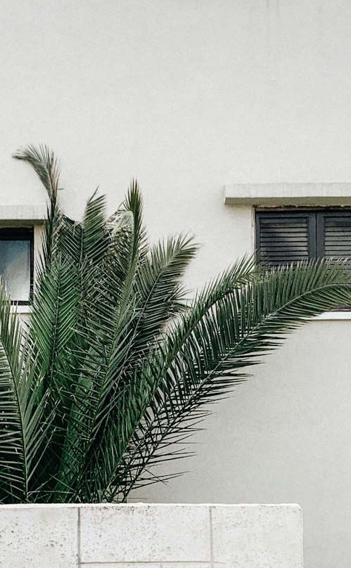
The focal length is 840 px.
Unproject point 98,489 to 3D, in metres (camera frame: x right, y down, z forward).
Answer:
(-0.48, 1.26, 5.11)

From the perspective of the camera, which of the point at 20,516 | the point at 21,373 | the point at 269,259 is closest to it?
the point at 20,516

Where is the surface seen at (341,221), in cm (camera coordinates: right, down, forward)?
(128, -48, 651)

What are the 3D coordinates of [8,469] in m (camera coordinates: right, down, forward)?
(-0.95, 1.05, 4.69)

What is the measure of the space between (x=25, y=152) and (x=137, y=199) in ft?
4.97

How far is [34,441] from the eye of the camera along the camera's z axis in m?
4.61

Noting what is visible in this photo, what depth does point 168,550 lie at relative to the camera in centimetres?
373

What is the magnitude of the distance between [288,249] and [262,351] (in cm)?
87

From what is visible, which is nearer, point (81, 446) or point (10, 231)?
point (81, 446)

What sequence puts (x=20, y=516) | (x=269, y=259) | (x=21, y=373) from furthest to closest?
(x=269, y=259)
(x=21, y=373)
(x=20, y=516)

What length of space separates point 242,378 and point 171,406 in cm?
70

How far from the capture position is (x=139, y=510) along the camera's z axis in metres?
3.76

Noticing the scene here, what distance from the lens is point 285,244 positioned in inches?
255

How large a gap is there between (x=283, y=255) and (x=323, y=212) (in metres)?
0.46

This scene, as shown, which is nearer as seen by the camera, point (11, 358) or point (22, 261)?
point (11, 358)

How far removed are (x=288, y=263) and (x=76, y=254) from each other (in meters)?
1.64

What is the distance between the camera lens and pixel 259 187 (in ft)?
20.6

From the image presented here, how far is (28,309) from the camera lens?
622cm

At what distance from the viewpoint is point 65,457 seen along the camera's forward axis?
4.98m

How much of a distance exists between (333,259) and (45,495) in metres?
2.88

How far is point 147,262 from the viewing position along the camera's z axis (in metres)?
5.74

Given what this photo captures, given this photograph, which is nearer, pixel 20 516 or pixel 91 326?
pixel 20 516

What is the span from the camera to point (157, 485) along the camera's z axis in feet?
20.1
